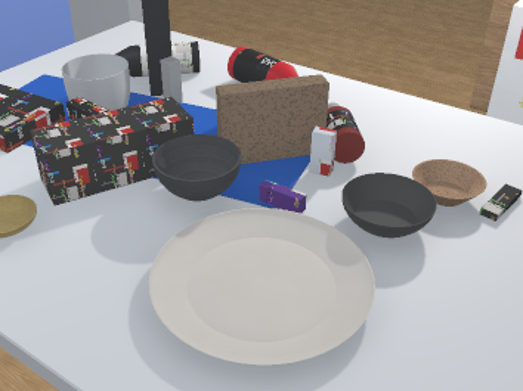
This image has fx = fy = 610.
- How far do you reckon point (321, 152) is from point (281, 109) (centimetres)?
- ~8.6 centimeters
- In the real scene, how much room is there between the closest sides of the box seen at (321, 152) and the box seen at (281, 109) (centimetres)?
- ~3.2 centimeters
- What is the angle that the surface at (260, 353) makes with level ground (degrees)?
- ~19°
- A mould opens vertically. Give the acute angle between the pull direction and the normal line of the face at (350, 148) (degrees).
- ~90°
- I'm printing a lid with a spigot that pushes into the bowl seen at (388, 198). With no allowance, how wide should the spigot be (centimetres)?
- ~11.8 centimeters
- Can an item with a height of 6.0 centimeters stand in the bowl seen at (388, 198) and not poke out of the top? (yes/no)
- no
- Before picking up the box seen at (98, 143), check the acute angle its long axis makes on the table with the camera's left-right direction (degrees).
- ~30°
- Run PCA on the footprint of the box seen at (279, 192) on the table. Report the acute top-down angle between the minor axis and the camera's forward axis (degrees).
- ~33°
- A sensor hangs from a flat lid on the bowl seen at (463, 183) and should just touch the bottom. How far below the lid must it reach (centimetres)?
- ~2.4 centimeters
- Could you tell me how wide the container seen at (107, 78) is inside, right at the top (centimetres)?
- ~11.0 centimeters
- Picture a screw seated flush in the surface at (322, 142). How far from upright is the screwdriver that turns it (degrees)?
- ~89°
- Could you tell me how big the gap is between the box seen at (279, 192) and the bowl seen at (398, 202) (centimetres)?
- ~4.8 centimeters
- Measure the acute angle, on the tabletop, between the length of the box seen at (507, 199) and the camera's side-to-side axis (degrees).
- ~48°
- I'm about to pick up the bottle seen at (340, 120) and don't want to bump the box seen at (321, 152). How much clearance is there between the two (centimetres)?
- ~1.4 centimeters
